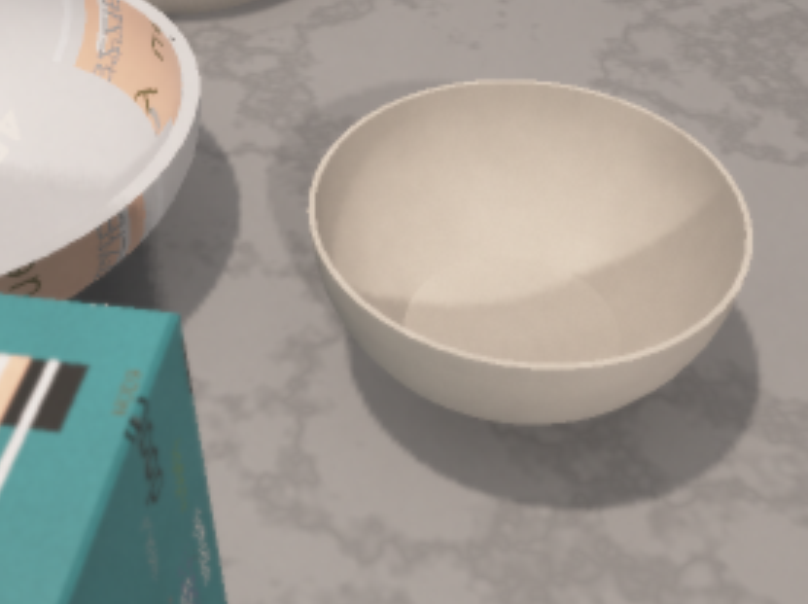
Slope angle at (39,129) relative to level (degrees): 27
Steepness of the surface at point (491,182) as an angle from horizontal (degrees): 57
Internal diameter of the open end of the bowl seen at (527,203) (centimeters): 11
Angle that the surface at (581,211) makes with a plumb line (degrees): 37
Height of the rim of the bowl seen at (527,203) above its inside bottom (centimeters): 5
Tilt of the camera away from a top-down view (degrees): 45
